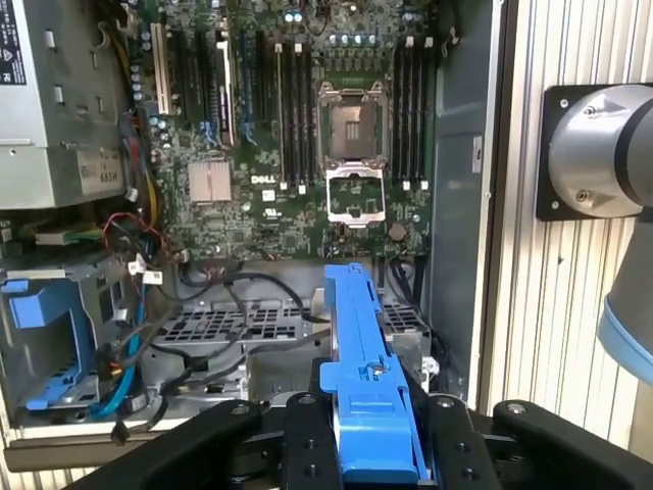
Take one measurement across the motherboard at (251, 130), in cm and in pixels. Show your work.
Actual size ~ 31.9 cm
Edges: (142, 130), (434, 130)
Size in pixels = 434 - 142 = 292 px
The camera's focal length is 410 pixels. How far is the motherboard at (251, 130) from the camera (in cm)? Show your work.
Distance = focal length * actual size / size in pixels = 410 * 31.9 / 292 = 44.8 cm
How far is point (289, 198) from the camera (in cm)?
46.2
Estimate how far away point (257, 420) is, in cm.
10.4
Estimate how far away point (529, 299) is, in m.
0.54
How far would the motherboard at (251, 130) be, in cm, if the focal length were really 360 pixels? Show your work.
Distance = focal length * actual size / size in pixels = 360 * 31.9 / 292 = 39.3 cm
